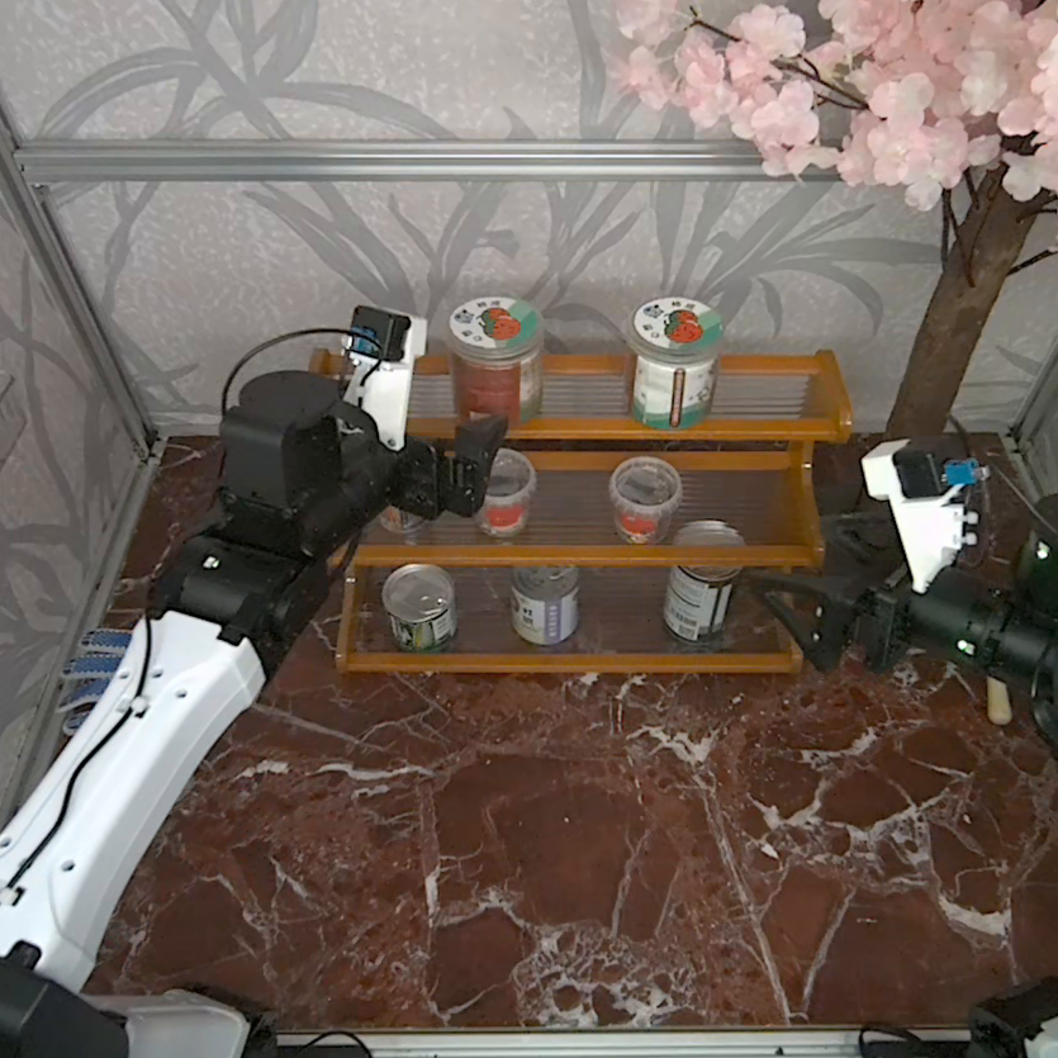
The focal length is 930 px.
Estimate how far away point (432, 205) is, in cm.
102.9
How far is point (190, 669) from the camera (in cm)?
49.0
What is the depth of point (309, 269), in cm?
108.9
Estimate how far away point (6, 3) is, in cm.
85.7
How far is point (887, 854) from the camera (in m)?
0.88
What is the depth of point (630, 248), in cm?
107.1
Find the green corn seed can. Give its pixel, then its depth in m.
(417, 597), 0.974 m
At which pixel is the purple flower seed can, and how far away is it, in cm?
(545, 599), 95.7 cm
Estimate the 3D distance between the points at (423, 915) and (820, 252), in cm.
82.8
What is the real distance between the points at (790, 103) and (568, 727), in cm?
62.1
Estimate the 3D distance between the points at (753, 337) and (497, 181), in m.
0.38
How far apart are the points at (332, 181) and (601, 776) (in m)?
0.69
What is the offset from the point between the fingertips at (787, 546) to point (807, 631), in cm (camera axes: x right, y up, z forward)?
-0.1, -5.4, -5.5
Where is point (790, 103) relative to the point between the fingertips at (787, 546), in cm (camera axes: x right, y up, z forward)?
-1.3, 29.5, -5.7
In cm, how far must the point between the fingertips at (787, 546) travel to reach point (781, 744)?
35.7
